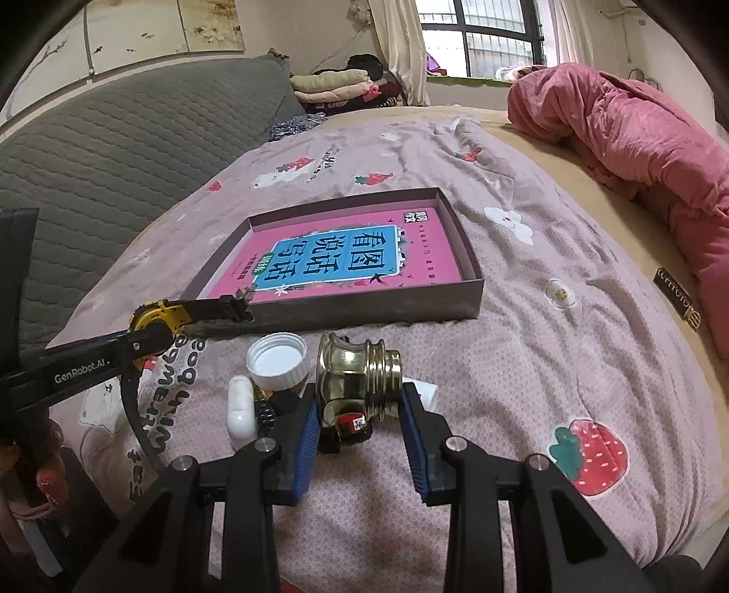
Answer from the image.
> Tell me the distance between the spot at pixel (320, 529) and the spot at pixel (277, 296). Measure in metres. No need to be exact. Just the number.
0.22
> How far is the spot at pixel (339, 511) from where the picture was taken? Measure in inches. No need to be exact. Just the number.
6
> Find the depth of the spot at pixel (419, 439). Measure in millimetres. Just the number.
83
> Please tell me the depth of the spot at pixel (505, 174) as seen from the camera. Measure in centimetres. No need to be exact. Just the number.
40
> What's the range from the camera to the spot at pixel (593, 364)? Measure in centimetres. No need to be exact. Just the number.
17
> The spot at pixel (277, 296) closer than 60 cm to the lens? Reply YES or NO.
YES
